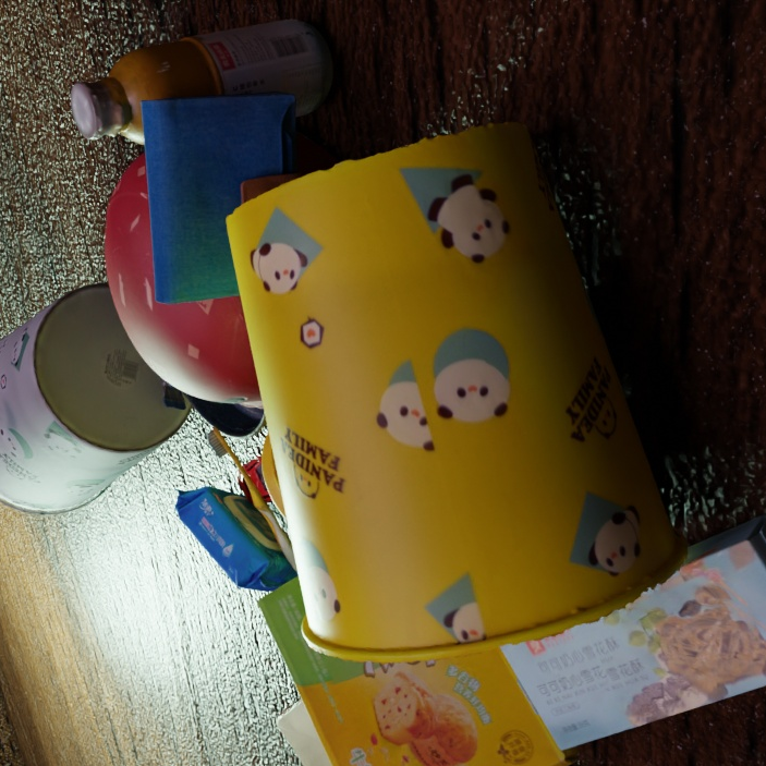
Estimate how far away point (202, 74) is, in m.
0.657
